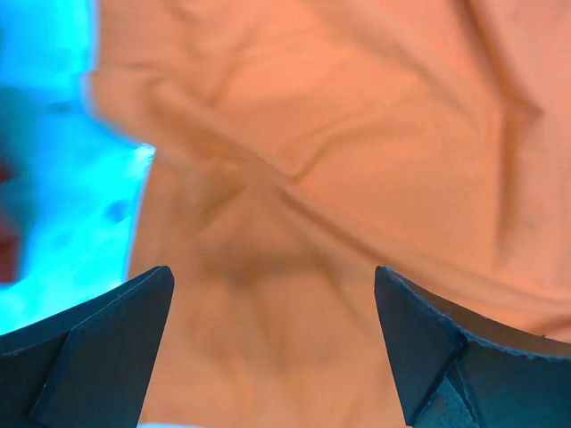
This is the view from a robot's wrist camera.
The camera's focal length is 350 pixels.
- What's the range from the camera to point (225,349) in centimetres?
= 22.2
- Does point (558,78) appear deeper in the image than point (48,364)?
= Yes.
- I want to know how far point (244,95) is from the camera. I need it in centimetres.
= 20.8
- How far is point (190,28) from where the picture was taken in centimetres?
= 20.1
- Determine the distance from point (509,97) to point (48,364). I need it in centimetres.
= 26.8
- How far does point (225,349) sit from point (244,95) in centimetres?
= 15.9
- depth from camera for point (509,97)
I need it in centimetres.
= 22.4
